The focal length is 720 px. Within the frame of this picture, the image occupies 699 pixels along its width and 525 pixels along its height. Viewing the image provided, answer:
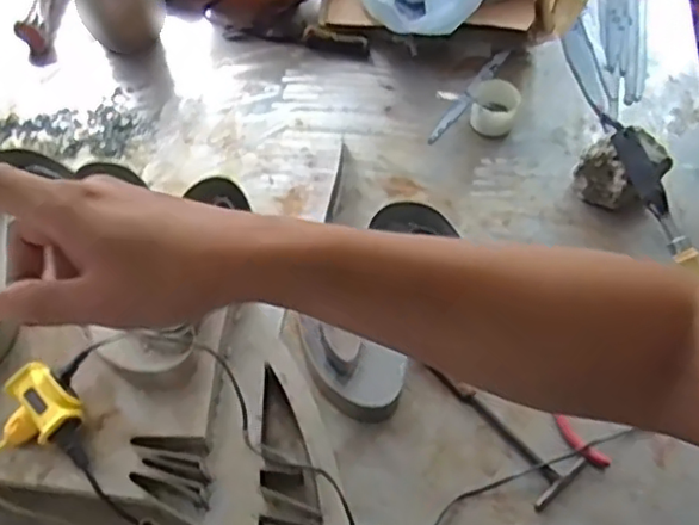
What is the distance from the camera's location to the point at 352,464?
0.813 m

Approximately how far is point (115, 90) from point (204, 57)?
6.09 inches

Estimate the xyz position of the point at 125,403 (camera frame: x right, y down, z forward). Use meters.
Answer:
(-0.261, 0.165, 0.841)

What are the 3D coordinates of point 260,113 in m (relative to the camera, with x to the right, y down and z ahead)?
(-0.135, -0.225, 1.094)

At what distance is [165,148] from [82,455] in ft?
1.461

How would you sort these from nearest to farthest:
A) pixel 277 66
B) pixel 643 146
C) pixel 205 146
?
pixel 643 146
pixel 205 146
pixel 277 66

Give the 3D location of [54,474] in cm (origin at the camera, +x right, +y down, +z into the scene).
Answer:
(-32.9, 23.6, 80.4)

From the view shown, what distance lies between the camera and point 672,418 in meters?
0.386

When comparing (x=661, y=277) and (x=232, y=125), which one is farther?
(x=232, y=125)

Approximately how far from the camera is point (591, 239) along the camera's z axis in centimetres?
98.7

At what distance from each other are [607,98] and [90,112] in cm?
78.8

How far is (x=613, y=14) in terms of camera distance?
1215 millimetres

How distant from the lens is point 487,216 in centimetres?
99.0

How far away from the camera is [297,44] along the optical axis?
3.804 ft

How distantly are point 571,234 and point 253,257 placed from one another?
0.732 m

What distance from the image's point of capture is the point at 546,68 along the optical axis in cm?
111.7

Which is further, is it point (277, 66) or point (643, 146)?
point (277, 66)

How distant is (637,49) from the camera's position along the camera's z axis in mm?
1187

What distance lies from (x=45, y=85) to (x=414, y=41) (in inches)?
22.73

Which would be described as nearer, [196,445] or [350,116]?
[196,445]

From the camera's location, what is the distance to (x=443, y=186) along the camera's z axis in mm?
1020

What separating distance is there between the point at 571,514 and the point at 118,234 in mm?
635

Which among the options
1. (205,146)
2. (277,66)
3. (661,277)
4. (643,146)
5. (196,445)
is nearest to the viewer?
(661,277)
